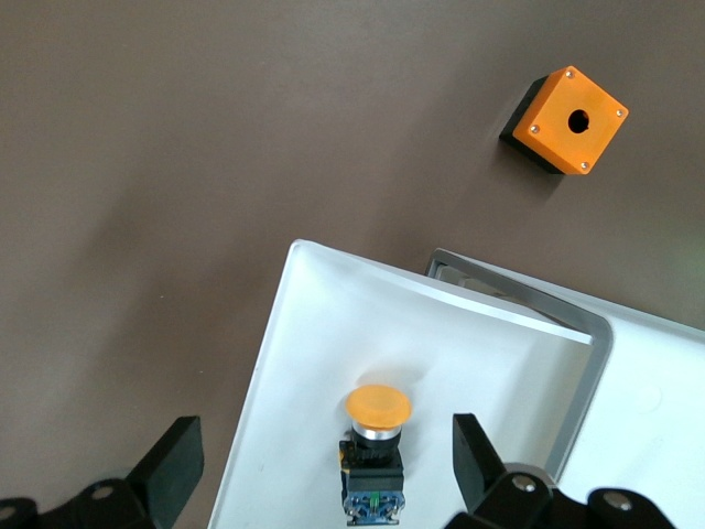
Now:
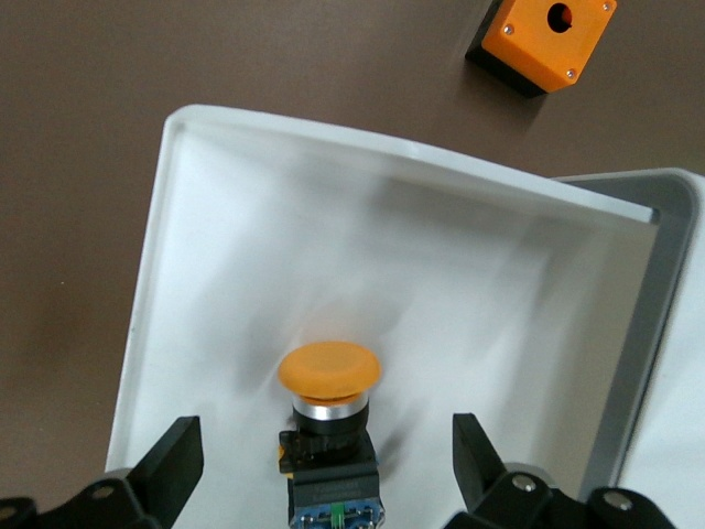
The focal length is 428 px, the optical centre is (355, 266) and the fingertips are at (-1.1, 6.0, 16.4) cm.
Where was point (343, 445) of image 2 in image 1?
[383, 455]
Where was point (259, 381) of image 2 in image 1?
[329, 406]
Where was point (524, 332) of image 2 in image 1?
[512, 388]
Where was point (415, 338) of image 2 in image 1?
[435, 388]
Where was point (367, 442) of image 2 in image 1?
[397, 455]
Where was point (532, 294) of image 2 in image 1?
[521, 363]
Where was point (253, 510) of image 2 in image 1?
[317, 489]
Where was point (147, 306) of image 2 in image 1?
[266, 354]
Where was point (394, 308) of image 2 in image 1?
[423, 367]
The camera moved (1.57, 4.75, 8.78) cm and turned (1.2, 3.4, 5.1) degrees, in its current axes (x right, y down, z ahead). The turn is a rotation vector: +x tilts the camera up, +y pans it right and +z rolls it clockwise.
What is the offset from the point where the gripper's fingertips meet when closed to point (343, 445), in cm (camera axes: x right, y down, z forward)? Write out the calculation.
Match in image 1: (383, 455)
Lens distortion: small
Without the rotation = (383, 455) rotated by (-1.2, -3.4, -5.1) degrees = (375, 463)
Parallax in x = 375 - 343 = 32 px
Pixels from centre = 375 - 355 = 20 px
Depth = (focal length * move right - pixels from centre * move ahead) / parallax = (428 * 1.57 - 20 * 8.78) / 32 = (671.96 - 175.6) / 32 = 496.36 / 32 = 15.5 cm
Right of the camera = (x - centre x) * depth / focal length = (343 - 355) * 15.5 / 428 = -0.4 cm
Down from the camera = (y - centre y) * depth / focal length = (445 - 266) * 15.5 / 428 = 6.5 cm
Offset = (right, down, depth) - fingertips = (-0.4, 6.5, 15.5) - (-1.1, 6.0, 16.4) = (0.7, 0.5, -0.9) cm
If I closed now, would that point be between the fingertips? yes
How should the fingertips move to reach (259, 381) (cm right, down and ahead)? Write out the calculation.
Match in image 1: (329, 406)
Lens distortion: small
Without the rotation = (329, 406) rotated by (-1.2, -3.4, -5.1) degrees = (316, 420)
Parallax in x = 316 - 259 = 57 px
Pixels from centre = 316 - 355 = -39 px
Depth = (focal length * move right - pixels from centre * move ahead) / parallax = (428 * 1.57 - (-39) * 8.78) / 57 = (671.96 - (-342.42)) / 57 = 1014.38 / 57 = 17.8 cm
Right of the camera = (x - centre x) * depth / focal length = (259 - 355) * 17.8 / 428 = -4.0 cm
Down from the camera = (y - centre y) * depth / focal length = (381 - 266) * 17.8 / 428 = 4.8 cm
Offset = (right, down, depth) - fingertips = (-4.0, 4.8, 17.8) - (-1.1, 6.0, 16.4) = (-2.9, -1.2, 1.4) cm
If I closed now, would that point be between the fingertips? maybe
